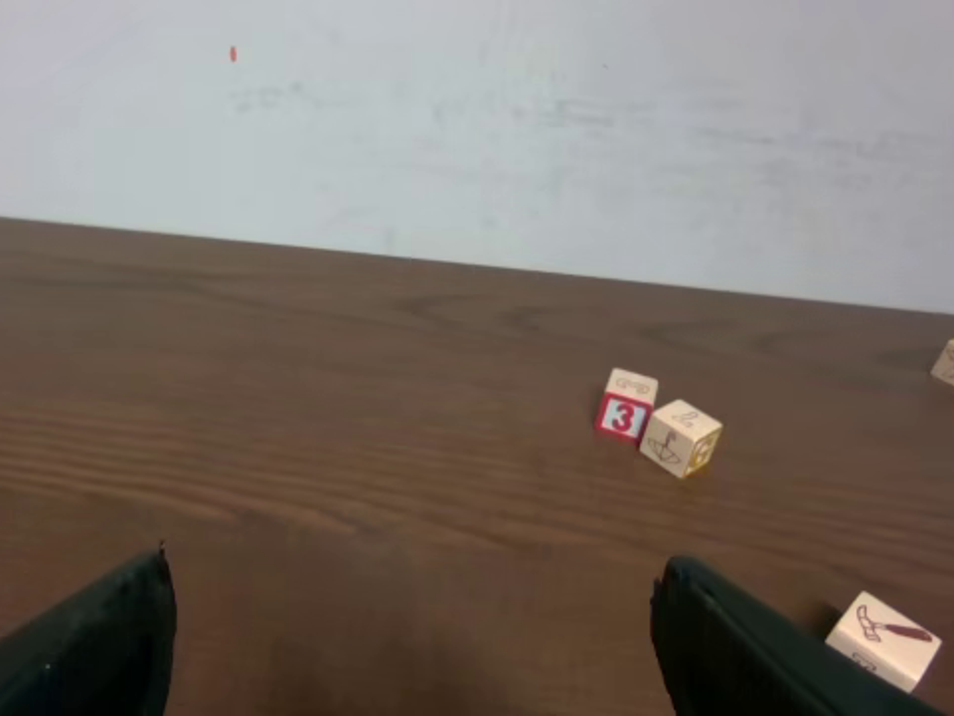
Prompt: Say the move that gets the fingers lined up with the dark-print block. Answer in cm.
Response: Correction is 18.6 cm right and 13.9 cm down.

Prompt: Checking alignment with the pale cube: does the arm go left or right?
Response: Right, I think.

Prompt: What's the depth of the dark-print block in this frame, in cm?
Response: Close to 25.3 cm.

